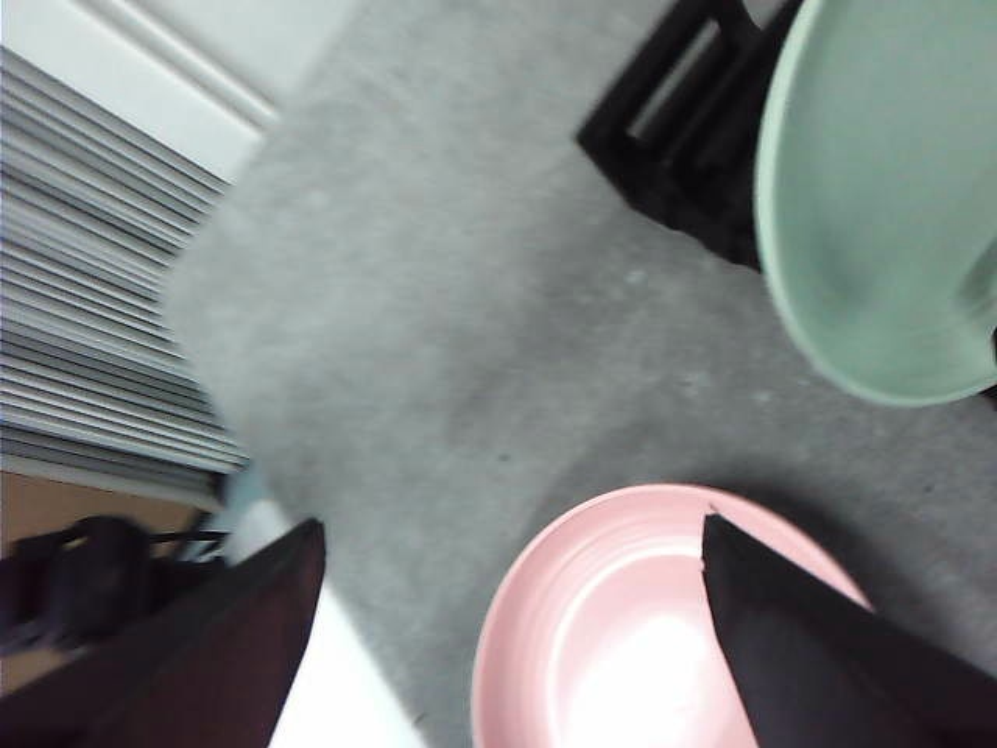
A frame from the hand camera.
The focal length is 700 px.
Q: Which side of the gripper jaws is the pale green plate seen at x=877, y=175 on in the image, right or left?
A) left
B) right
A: B) right
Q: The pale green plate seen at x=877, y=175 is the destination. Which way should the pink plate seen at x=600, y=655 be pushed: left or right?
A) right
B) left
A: A) right
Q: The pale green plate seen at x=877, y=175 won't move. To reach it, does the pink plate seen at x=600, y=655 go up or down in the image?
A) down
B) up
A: B) up
